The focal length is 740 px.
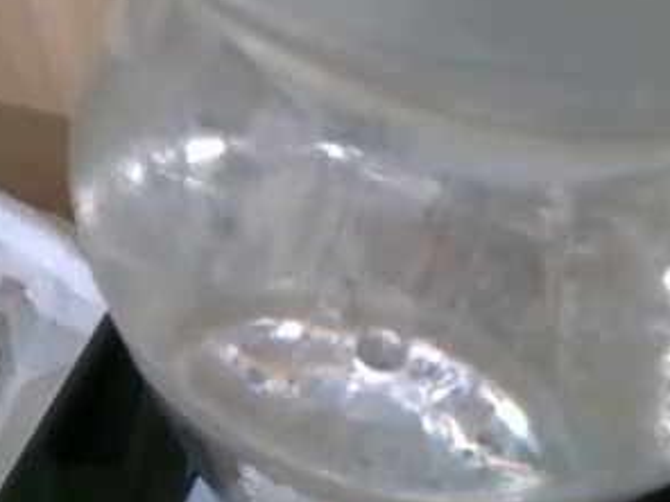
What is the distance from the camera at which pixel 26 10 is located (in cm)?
54.6

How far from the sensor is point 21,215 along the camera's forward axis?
404mm

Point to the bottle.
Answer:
[494,213]

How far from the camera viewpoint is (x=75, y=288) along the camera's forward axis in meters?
0.426

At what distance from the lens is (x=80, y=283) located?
1.376 feet
